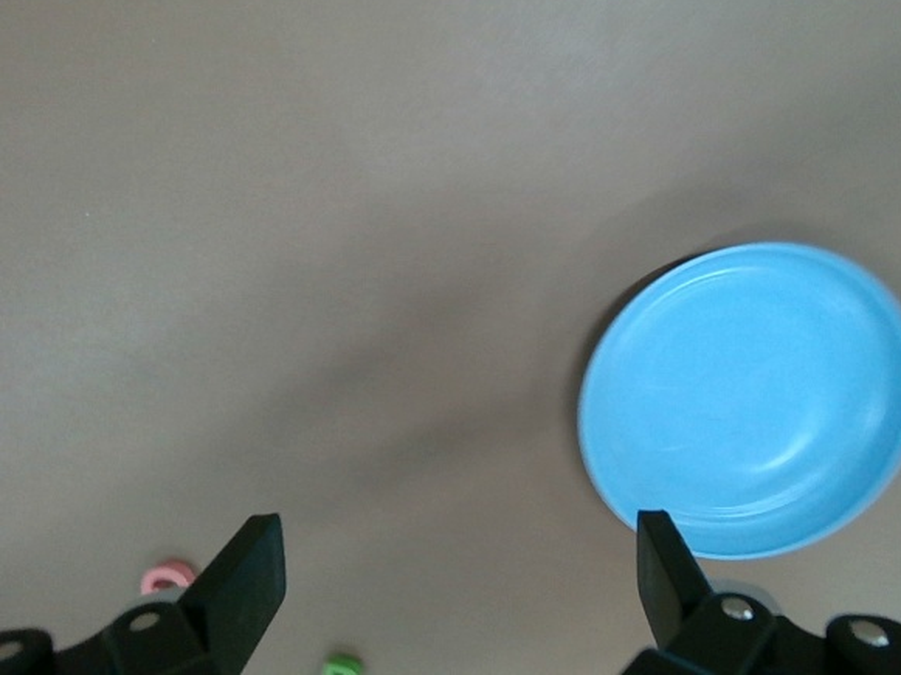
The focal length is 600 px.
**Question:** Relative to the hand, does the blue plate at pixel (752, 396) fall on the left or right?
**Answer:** right

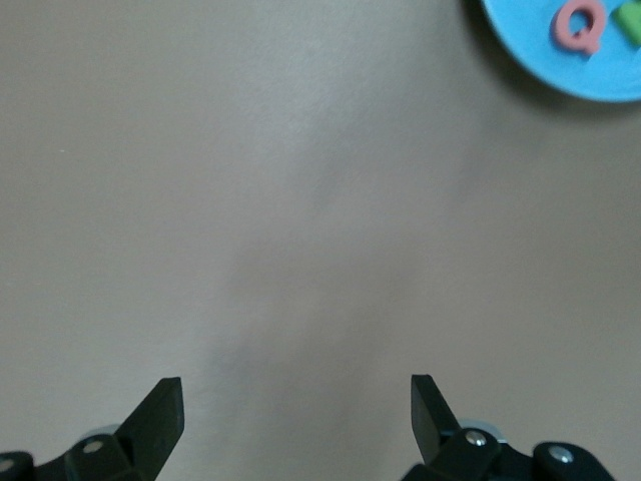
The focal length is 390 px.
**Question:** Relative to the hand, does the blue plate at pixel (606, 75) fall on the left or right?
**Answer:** right

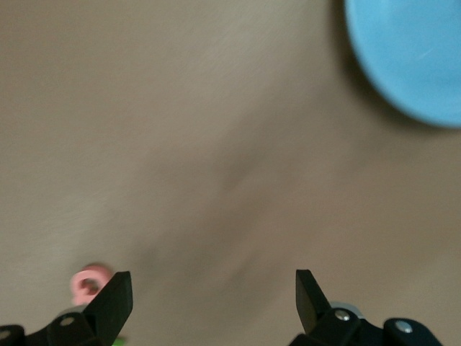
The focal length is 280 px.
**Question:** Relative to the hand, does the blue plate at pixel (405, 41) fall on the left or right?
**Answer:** right

